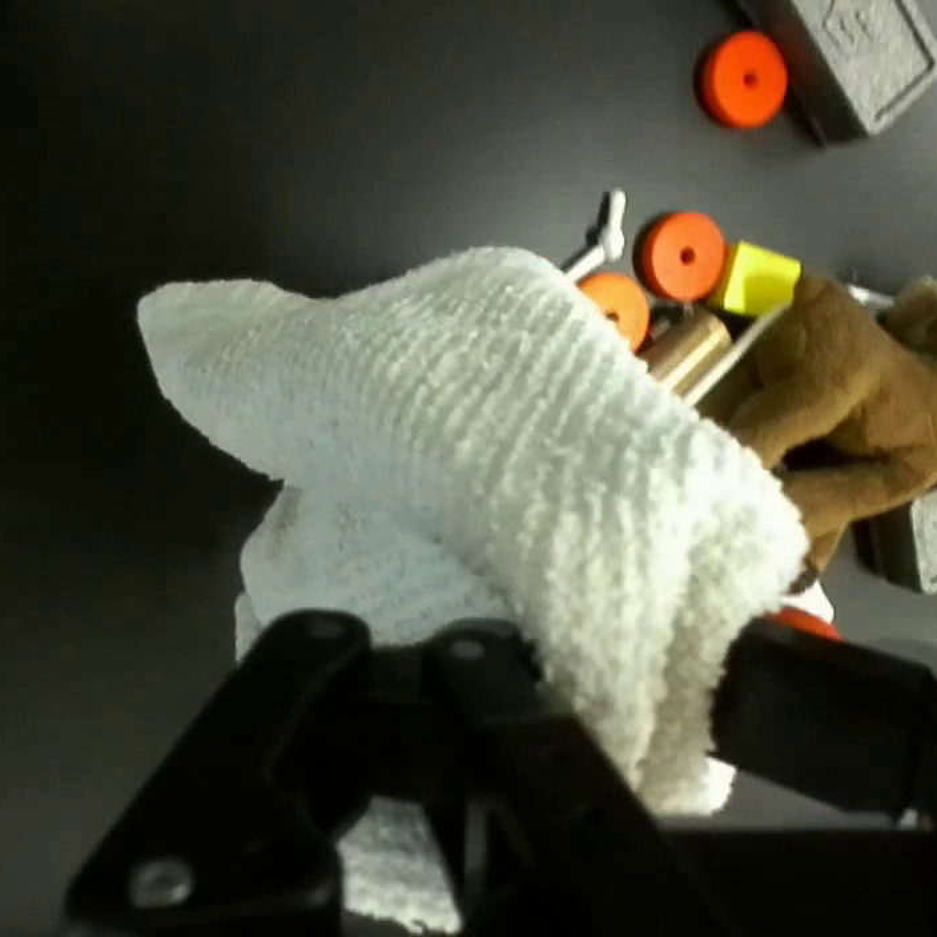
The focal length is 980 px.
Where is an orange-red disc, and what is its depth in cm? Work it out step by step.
Pixel: (683, 253)
Endpoints: (672, 299), (693, 212)
Size in pixels = sqrt((693 - 672)^2 + (299 - 212)^2) = 89 px
Physical size: about 3.7 cm
Distance = focal length * physical size / size in pixels = 980 * 3.7 / 89 = 40.7 cm
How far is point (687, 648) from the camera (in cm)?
13.5
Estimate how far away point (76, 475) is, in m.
0.37
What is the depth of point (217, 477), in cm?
38.7
